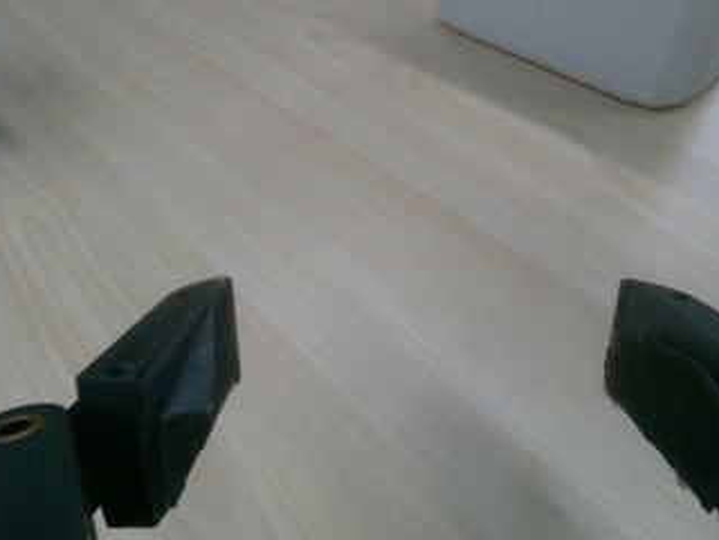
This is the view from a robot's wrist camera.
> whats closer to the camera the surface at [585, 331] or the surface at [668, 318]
surface at [668, 318]
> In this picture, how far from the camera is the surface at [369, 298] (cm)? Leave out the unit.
17.4
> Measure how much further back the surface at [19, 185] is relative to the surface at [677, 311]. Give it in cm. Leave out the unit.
15.9
